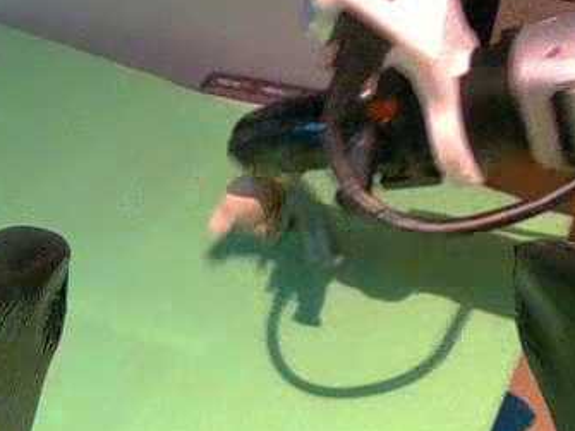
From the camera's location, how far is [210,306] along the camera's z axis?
39.1 cm

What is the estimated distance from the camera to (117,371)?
360 mm

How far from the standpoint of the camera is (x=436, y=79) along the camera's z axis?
0.849 feet

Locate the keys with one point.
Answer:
(241,206)

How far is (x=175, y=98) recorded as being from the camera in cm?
53.0

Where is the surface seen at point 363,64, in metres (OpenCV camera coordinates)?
(0.026, -0.054, 0.251)

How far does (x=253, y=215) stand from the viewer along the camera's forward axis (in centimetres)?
39.2

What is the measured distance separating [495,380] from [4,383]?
32.6 centimetres

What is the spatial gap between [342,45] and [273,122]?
2.77 inches

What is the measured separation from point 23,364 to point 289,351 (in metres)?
0.297

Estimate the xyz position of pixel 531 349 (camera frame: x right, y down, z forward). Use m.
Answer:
(0.034, 0.019, 0.102)

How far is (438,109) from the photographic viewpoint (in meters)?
0.269

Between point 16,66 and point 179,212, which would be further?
point 16,66

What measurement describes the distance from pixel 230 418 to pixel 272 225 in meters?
0.112

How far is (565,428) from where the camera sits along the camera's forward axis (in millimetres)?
91

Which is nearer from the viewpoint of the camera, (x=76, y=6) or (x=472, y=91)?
(x=472, y=91)

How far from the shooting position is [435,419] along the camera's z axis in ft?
1.143

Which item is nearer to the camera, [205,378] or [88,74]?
[205,378]
